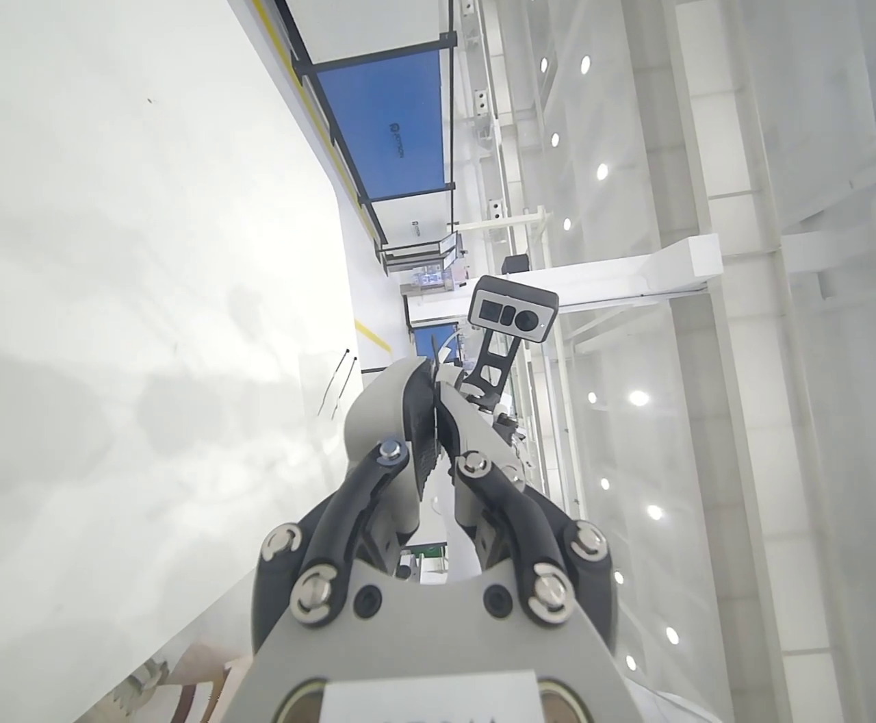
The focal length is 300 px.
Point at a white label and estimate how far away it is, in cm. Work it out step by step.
Pixel: (484, 696)
Edge pixels: (324, 696), (538, 696)
Size in the image = 538 - 324 = 214 px
Actual size ~ 3.4 cm
Distance = focal length * actual size / size in the image = 300 * 3.4 / 214 = 4.8 cm
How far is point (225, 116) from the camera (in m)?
0.291
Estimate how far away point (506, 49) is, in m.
3.927
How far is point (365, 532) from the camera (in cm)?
7.4
